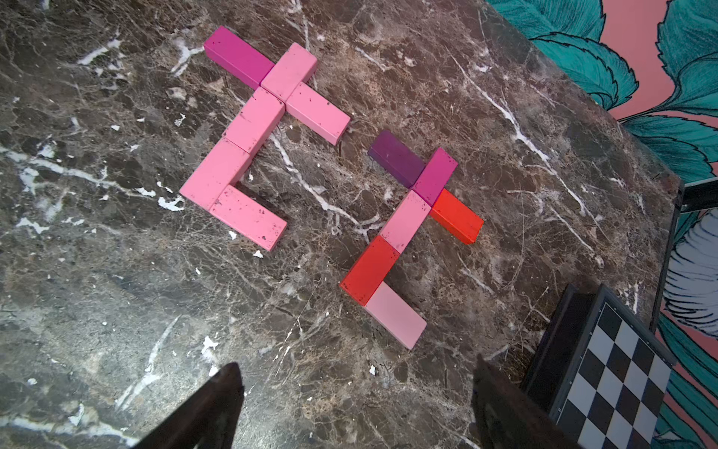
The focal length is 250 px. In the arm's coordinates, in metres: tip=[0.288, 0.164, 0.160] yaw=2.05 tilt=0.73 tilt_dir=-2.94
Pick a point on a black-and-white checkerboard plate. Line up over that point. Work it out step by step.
Black-and-white checkerboard plate: at (613, 381)
Where the gripper would land: (318, 326)
Gap right in the image ≈ 0.312 m
Gap up in the image ≈ -0.053 m
Image right, in the arm's axes = (cos(yaw), sin(yaw)) = (cos(2.05), sin(2.05)) = (-0.461, 0.887)
Image up, in the arm's axes = (-sin(yaw), cos(yaw)) = (-0.887, -0.461)
Move = gap right × image right + gap up × image up = 0.312 × (-0.461, 0.887) + (-0.053) × (-0.887, -0.461) = (-0.097, 0.301) m
Target = tip + move = (0.288, 0.164) + (-0.097, 0.301) = (0.191, 0.465) m
Length of the move = √((-0.097)² + 0.301²) = 0.316 m
Lined up before moving (within 0.02 m)? 0.316 ≥ 0.02, so no
